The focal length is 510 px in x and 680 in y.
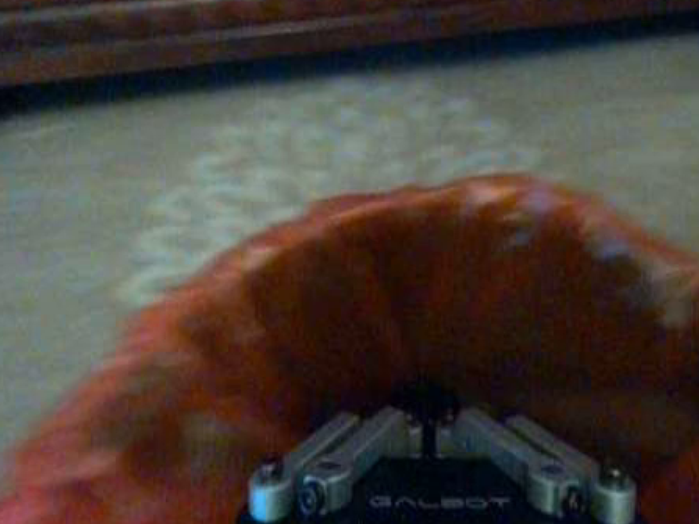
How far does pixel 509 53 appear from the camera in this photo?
0.659m

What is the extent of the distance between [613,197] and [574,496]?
1.543 ft

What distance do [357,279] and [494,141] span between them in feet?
1.522

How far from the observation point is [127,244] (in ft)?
1.708

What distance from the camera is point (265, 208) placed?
54.1 centimetres

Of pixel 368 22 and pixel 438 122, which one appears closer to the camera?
pixel 368 22

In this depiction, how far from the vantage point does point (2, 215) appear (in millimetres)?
550

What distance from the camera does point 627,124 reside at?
577 millimetres

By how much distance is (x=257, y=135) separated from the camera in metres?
0.599

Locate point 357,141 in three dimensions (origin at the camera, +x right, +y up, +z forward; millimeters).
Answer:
(10, 105, 587)

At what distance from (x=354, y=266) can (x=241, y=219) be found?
396mm

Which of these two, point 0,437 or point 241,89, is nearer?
point 0,437

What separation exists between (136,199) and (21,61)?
0.138 meters

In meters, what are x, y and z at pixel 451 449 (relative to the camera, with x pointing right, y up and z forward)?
(0.031, -0.042, 0.152)

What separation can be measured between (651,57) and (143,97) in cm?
66.2

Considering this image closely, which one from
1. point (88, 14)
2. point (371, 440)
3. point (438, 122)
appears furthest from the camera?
point (438, 122)

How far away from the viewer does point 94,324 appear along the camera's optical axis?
47.3 centimetres

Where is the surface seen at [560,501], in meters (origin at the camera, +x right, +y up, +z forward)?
(0.051, -0.043, 0.120)

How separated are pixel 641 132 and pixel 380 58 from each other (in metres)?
0.334

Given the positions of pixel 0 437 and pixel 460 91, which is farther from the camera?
pixel 460 91

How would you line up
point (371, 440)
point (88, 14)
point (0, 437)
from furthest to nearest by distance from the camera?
point (88, 14) → point (0, 437) → point (371, 440)

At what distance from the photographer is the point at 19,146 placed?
60.7 cm

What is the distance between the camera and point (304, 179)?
559 millimetres
